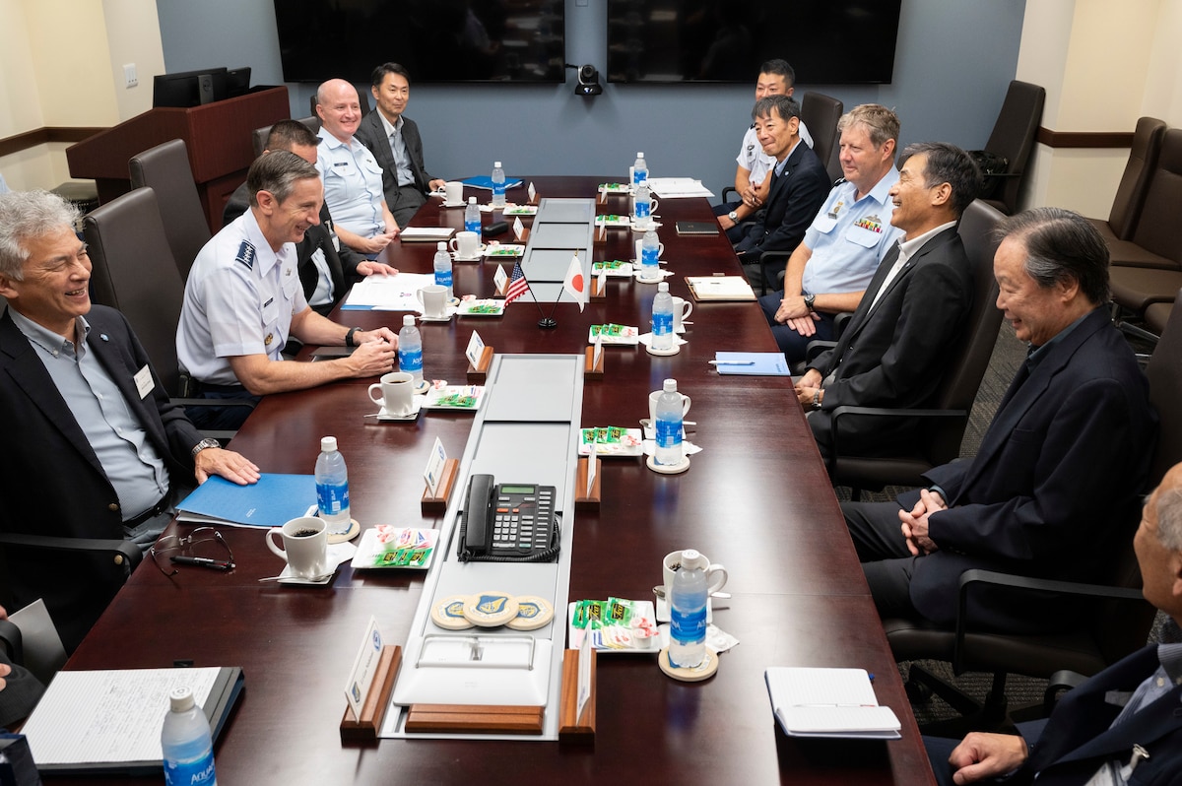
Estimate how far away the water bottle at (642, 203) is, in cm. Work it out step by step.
Opposite edges: (643, 181), (642, 230)
Real size ≈ 22.4 cm
Size in pixels = √((643 - 642)² + (230 - 181)²) = 49 px
Focal length ≈ 1000 px
Depth = focal length · real size / size in pixels = 1000 · 22.4 / 49 = 457.1 cm
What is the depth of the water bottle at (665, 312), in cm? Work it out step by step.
Opposite edges: (663, 281), (663, 351)
Real size ≈ 20.3 cm
Size in pixels = 351 - 281 = 70 px
Depth = focal length · real size / size in pixels = 1000 · 20.3 / 70 = 290.0 cm
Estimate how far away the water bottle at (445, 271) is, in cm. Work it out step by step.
Opposite edges: (445, 242), (449, 301)
Real size ≈ 20.3 cm
Size in pixels = √((449 - 445)² + (301 - 242)²) = 59 px
Depth = focal length · real size / size in pixels = 1000 · 20.3 / 59 = 344.1 cm
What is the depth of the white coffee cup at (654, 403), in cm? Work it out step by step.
Opposite edges: (648, 405), (690, 405)
Real size ≈ 9.8 cm
Size in pixels = 690 - 648 = 42 px
Depth = focal length · real size / size in pixels = 1000 · 9.8 / 42 = 233.3 cm
